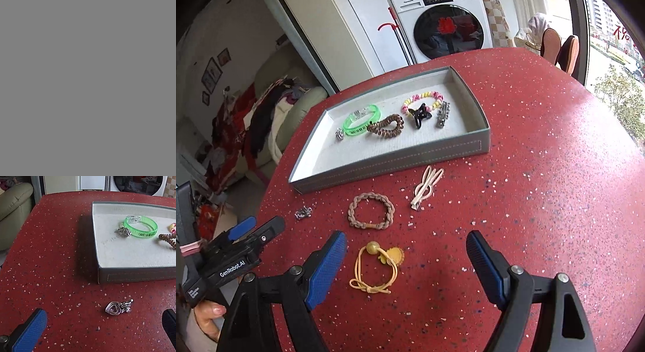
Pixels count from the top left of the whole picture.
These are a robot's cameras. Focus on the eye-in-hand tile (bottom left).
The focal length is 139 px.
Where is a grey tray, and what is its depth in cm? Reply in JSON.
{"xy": [166, 271], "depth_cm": 18.6}
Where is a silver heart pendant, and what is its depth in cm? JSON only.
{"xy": [117, 308], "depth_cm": 17.0}
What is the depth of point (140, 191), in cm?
120.1
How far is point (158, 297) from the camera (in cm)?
18.7
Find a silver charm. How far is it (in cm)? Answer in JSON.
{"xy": [122, 232], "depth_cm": 26.9}
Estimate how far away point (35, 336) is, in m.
0.084
